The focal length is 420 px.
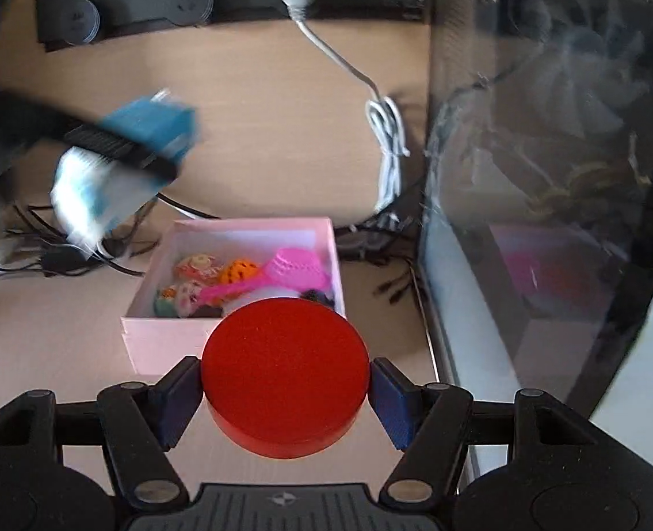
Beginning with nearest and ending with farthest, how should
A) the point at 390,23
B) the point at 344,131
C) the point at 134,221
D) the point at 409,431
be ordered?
1. the point at 409,431
2. the point at 390,23
3. the point at 344,131
4. the point at 134,221

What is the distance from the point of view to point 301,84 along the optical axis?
1.557 feet

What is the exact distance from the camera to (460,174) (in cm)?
34.1

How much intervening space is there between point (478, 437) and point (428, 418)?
0.016 m

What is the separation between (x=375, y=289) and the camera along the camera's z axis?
1.650ft

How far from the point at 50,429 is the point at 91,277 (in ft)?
1.697

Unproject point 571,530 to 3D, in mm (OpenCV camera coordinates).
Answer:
(36, 37, 45)

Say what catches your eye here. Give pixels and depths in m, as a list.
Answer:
- packet (104, 179): 0.177 m
- pink box (162, 335): 0.345 m
- pink scoop (278, 272): 0.482 m
- flat red round disc (283, 370): 0.117 m
- black socket strip (220, 7): 0.412 m

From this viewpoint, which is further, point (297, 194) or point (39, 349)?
point (297, 194)

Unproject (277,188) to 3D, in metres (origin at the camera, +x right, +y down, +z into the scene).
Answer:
(-0.062, -0.098, 0.542)

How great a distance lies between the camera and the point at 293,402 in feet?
0.366

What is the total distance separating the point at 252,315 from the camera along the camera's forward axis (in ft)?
0.419

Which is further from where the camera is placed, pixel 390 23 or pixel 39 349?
pixel 390 23

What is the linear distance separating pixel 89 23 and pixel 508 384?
55.5cm

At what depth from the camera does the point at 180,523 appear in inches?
1.87

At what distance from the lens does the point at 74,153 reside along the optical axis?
17.3 centimetres

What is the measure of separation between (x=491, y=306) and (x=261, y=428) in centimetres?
20.9

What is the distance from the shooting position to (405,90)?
1.551 feet
